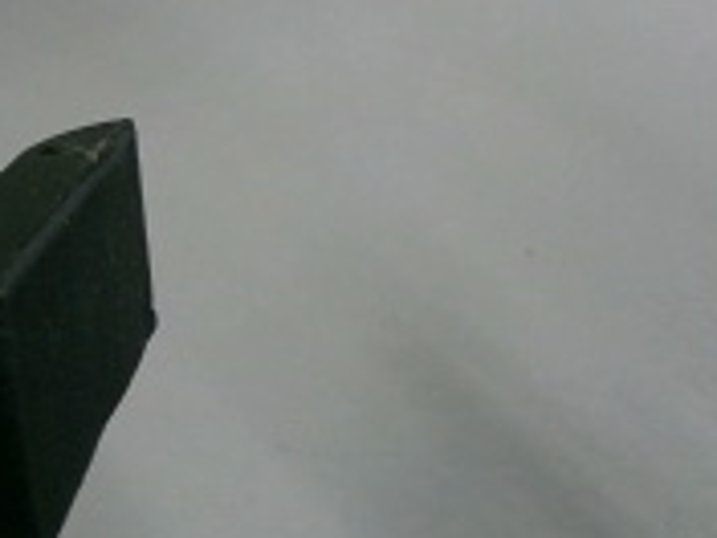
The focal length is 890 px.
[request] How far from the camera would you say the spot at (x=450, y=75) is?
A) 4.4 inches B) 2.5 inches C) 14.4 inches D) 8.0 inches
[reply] D
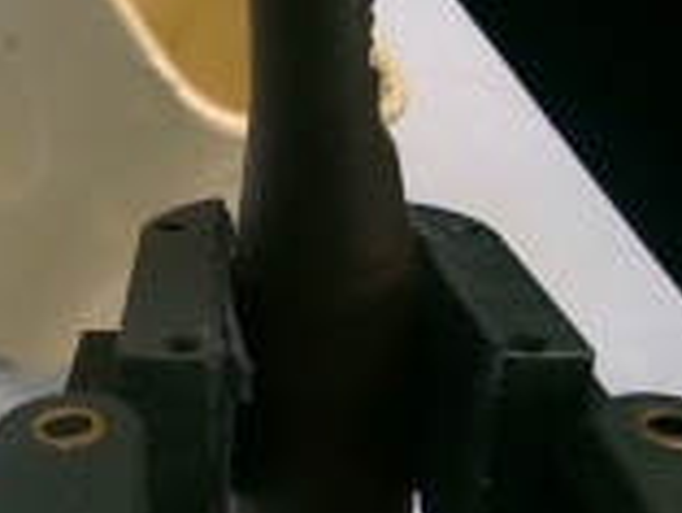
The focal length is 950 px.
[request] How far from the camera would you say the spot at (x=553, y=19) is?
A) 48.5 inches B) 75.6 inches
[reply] A
